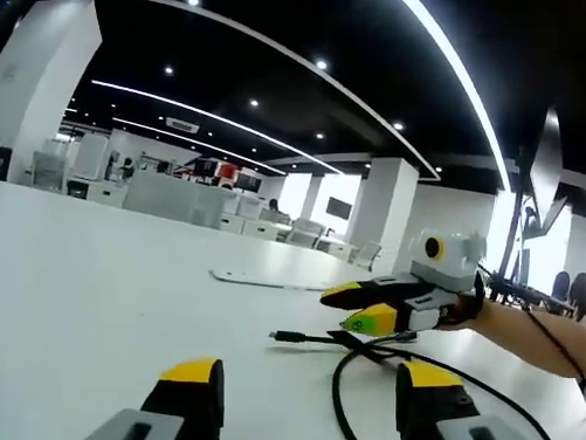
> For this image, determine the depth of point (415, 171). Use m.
The camera is 4.391 m from point (415, 171).
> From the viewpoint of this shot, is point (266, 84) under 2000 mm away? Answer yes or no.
No
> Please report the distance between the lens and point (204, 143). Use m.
Maybe 5.748 m.
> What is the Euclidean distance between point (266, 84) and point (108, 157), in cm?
About 266.4 cm, straight-line.
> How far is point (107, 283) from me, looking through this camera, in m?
It's roughly 0.219 m from the lens.
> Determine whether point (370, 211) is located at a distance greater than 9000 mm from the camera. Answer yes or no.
No
